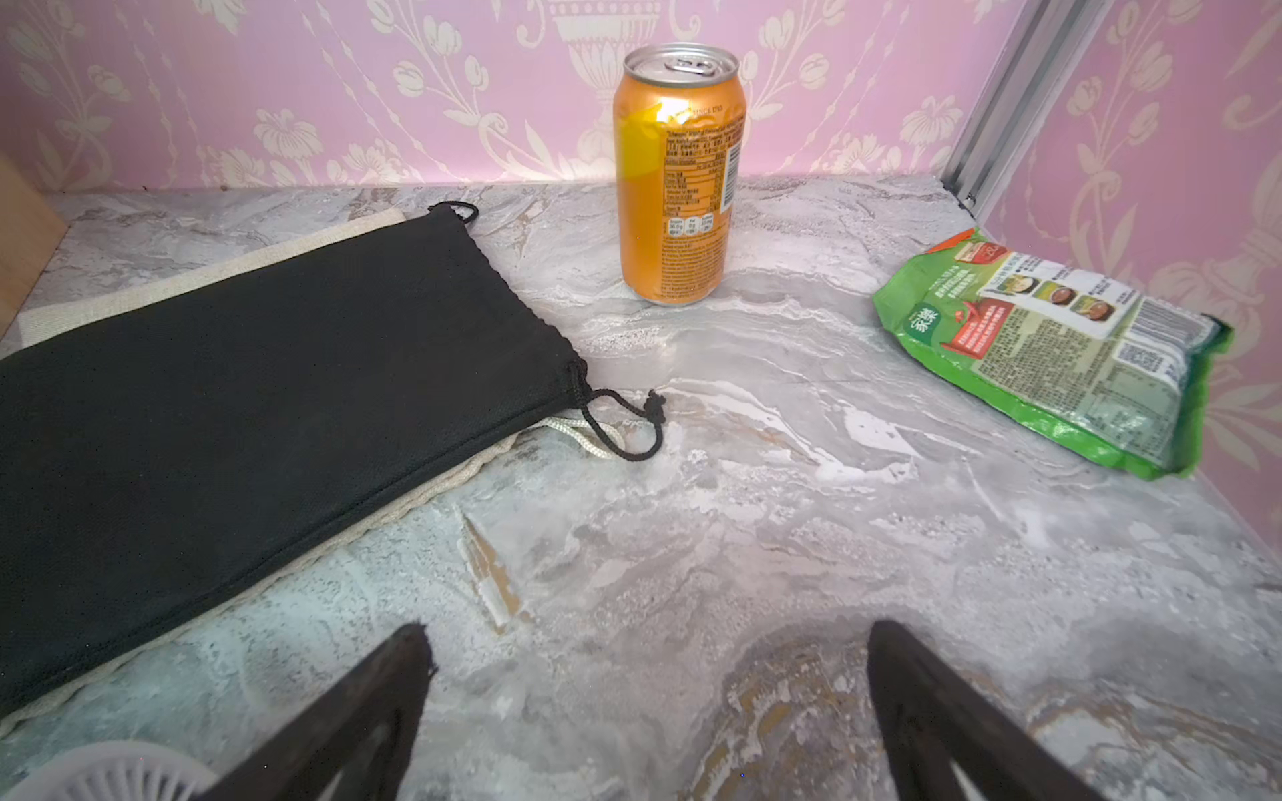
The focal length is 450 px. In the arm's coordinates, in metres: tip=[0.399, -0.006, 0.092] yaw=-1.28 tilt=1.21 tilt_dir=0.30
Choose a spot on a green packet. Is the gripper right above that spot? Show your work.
Green packet: pixel (1075, 352)
Going straight down, the gripper lands at: (644, 721)
Offset right in the picture ≈ 0.216 m
Offset up in the picture ≈ 0.141 m
Picture right, in the arm's axes = (cos(yaw), sin(yaw)) = (cos(-1.28), sin(-1.28)) = (0.287, -0.958)
Picture up, in the arm's axes = (-sin(yaw), cos(yaw)) = (0.958, 0.287)
Move = offset right · picture right + offset up · picture up = 0.216 · (0.287, -0.958) + 0.141 · (0.958, 0.287) = (0.197, -0.166) m
Target = tip + move = (0.399, -0.006) + (0.197, -0.166) = (0.596, -0.172) m
Length of the move = √(0.197² + (-0.166)²) = 0.258 m
Lined up (within 0.02 m)? 0.258 ≥ 0.02, so no
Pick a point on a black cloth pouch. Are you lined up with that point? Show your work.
Black cloth pouch: pixel (211, 426)
Going straight down, the gripper lands at: (644, 721)
Offset right in the picture ≈ -0.196 m
Offset up in the picture ≈ 0.097 m
Picture right, in the arm's axes = (cos(yaw), sin(yaw)) = (cos(-1.28), sin(-1.28)) = (0.287, -0.958)
Picture up, in the arm's axes = (-sin(yaw), cos(yaw)) = (0.958, 0.287)
Move = offset right · picture right + offset up · picture up = -0.196 · (0.287, -0.958) + 0.097 · (0.958, 0.287) = (0.037, 0.216) m
Target = tip + move = (0.399, -0.006) + (0.037, 0.216) = (0.436, 0.210) m
Length of the move = √(0.037² + 0.216²) = 0.219 m
Lined up (within 0.02 m)? 0.219 ≥ 0.02, so no
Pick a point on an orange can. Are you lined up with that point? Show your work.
Orange can: pixel (678, 98)
Going straight down, the gripper lands at: (644, 721)
Offset right in the picture ≈ 0.014 m
Offset up in the picture ≈ 0.193 m
Picture right, in the arm's axes = (cos(yaw), sin(yaw)) = (cos(-1.28), sin(-1.28)) = (0.287, -0.958)
Picture up, in the arm's axes = (-sin(yaw), cos(yaw)) = (0.958, 0.287)
Move = offset right · picture right + offset up · picture up = 0.014 · (0.287, -0.958) + 0.193 · (0.958, 0.287) = (0.189, 0.042) m
Target = tip + move = (0.399, -0.006) + (0.189, 0.042) = (0.588, 0.036) m
Length of the move = √(0.189² + 0.042²) = 0.194 m
Lined up (within 0.02 m)? 0.194 ≥ 0.02, so no
